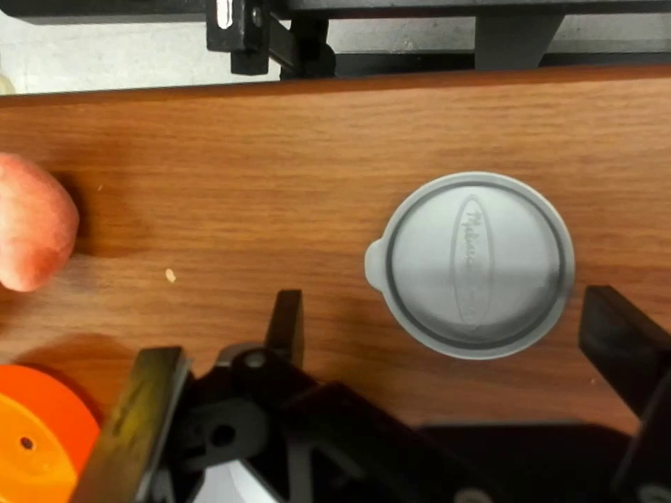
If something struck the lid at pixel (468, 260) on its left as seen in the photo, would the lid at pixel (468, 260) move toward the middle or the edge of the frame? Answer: The edge
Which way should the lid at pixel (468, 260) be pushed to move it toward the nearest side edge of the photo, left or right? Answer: Right
